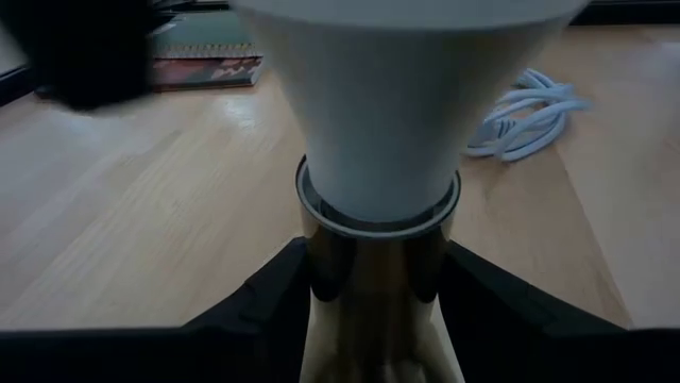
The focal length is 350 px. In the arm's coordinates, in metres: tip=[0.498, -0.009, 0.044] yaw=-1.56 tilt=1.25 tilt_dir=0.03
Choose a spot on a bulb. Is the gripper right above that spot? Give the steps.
Bulb: at (383, 106)
Spot straight below the gripper: (373, 331)
Gap right in the picture ≈ -0.001 m
Gap up in the picture ≈ -0.025 m (as if seen from straight overhead; perspective puts the point's pixel above the landing spot)
Picture right, in the arm's axes = (cos(yaw), sin(yaw)) = (cos(-1.56), sin(-1.56)) = (0.011, -1.000)
Picture up, in the arm's axes = (-sin(yaw), cos(yaw)) = (1.000, 0.011)
Move = gap right * picture right + gap up * picture up = -0.001 * (0.011, -1.000) + (-0.025) * (1.000, 0.011) = (-0.025, 0.001) m
Goal = tip + move = (0.498, -0.009) + (-0.025, 0.001) = (0.473, -0.008) m
Length of the move = sqrt((-0.025)^2 + 0.001^2) = 0.025 m
Lined up (within 0.02 m)? 0.025 >= 0.02, so no
